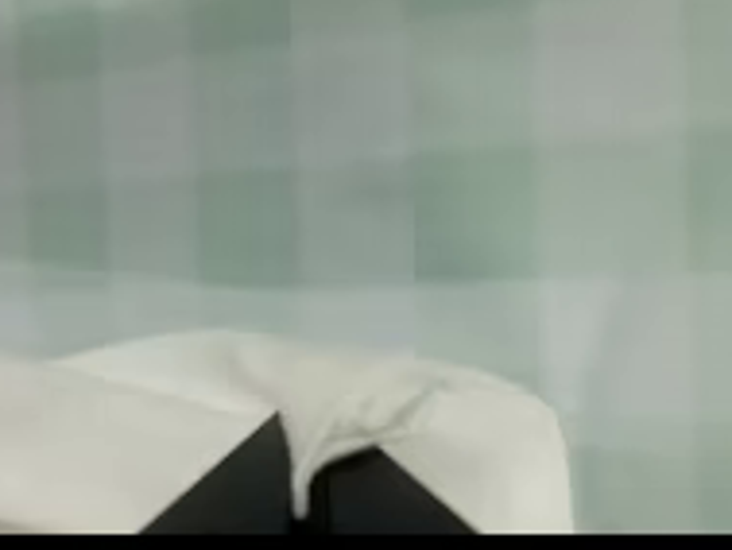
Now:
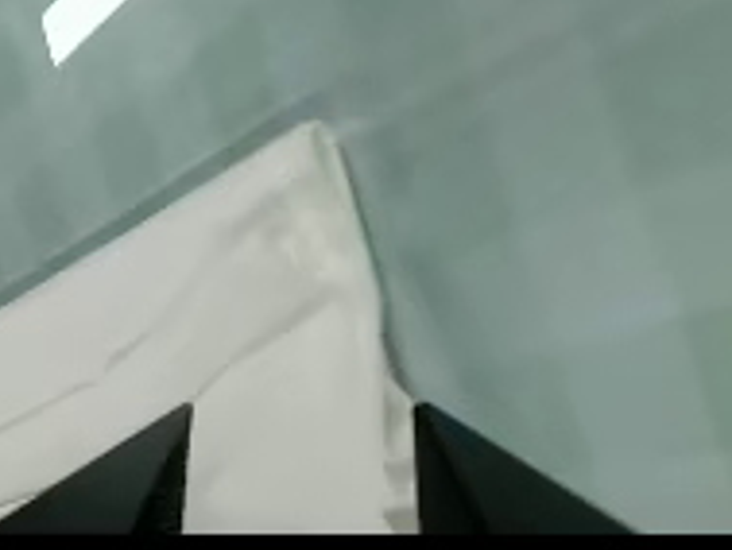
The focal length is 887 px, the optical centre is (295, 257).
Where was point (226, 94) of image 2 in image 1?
[447, 243]
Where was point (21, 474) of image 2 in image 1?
out of view
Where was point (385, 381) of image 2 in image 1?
out of view
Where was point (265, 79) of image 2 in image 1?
[519, 251]
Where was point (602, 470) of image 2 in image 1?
out of view
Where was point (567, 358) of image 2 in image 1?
out of view
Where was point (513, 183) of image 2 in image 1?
out of view
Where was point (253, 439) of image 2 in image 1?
out of view
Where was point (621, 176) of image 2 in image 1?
out of view
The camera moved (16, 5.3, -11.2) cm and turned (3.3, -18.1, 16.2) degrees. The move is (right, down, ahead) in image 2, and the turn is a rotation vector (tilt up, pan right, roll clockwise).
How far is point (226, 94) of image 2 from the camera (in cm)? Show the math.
Match in image 1: (447, 243)
Lens distortion: small
Corrected for the turn = (447, 243) rotated by (-3.3, 18.1, -16.2) degrees = (755, 206)
Disparity in x = 755 - 226 = 529 px
Pixels from centre = 755 - 295 = 460 px
Depth = (focal length * move right - pixels from centre * move ahead) / disparity = (887 * 16 - 460 * (-11.2)) / 529 = (14192 - (-5152)) / 529 = 19344 / 529 = 36.6 cm
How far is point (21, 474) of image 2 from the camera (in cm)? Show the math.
Match in image 1: out of view, so can't triangulate
Depth: about 51.7 cm
